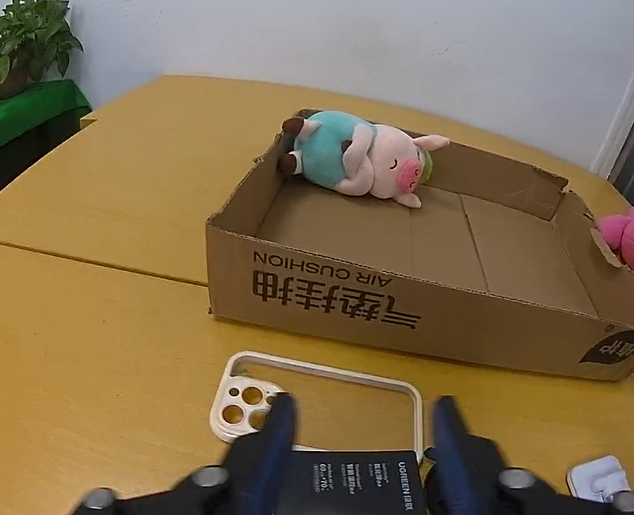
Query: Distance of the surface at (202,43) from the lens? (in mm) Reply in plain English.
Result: From the viewpoint of this photo, the surface at (202,43) is 908 millimetres away.
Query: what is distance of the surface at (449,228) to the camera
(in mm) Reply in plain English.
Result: The camera sees the surface at (449,228) at a depth of 479 millimetres.
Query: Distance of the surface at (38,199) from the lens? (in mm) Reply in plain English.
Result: The distance from the camera to the surface at (38,199) is 421 millimetres.
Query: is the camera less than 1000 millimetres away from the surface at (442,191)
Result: yes
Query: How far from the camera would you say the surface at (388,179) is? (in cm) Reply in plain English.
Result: The distance between the lens and the surface at (388,179) is 46.3 centimetres.
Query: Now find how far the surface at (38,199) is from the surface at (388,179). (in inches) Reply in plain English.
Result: Taking depth into account, the surface at (388,179) and the surface at (38,199) are 18.4 inches apart.
